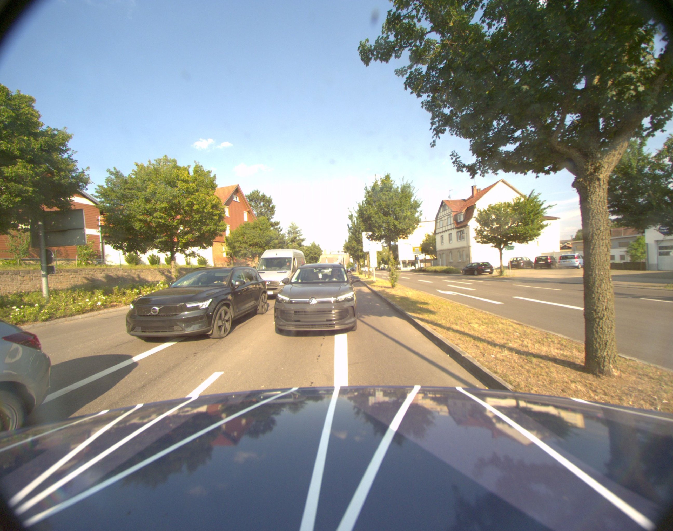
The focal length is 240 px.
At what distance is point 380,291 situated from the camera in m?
13.4

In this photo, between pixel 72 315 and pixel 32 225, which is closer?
pixel 72 315

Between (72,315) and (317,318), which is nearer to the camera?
(317,318)

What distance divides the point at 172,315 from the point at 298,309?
2357 mm

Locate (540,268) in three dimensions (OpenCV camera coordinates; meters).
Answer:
(24.36, 0.03, 28.35)

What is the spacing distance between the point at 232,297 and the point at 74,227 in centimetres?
869

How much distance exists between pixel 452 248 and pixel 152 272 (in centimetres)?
3893

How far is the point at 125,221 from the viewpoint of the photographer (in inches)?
502

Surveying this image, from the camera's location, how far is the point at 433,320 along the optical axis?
6.23 metres

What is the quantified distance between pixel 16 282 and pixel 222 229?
1195cm

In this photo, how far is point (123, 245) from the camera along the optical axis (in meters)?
14.8

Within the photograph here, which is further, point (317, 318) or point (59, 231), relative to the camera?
point (59, 231)

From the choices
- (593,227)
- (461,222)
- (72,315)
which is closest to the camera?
(593,227)

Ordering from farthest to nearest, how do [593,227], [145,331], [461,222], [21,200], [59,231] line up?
[461,222]
[59,231]
[21,200]
[145,331]
[593,227]

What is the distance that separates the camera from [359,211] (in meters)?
13.3

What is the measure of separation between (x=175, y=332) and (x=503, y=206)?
2515 centimetres

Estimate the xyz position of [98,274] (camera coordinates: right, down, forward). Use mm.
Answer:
(-17929, 495, 17693)

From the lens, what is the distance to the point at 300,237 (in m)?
53.0

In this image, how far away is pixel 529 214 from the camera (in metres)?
19.4

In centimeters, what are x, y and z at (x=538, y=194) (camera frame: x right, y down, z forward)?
(1701, -621, 2001)

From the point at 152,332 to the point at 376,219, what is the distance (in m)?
9.84

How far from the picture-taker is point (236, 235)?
24.0 m

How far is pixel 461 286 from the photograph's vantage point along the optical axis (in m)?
15.7
